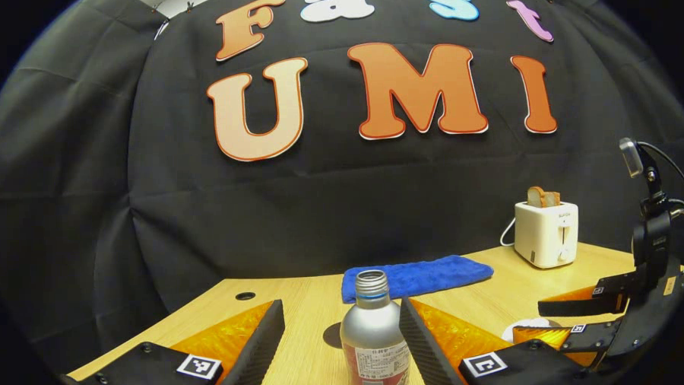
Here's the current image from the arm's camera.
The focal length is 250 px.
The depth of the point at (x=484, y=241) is 57.9 centimeters.
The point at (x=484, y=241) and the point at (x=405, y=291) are 32.4 centimeters apart.
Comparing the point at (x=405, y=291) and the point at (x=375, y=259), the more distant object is the point at (x=375, y=259).
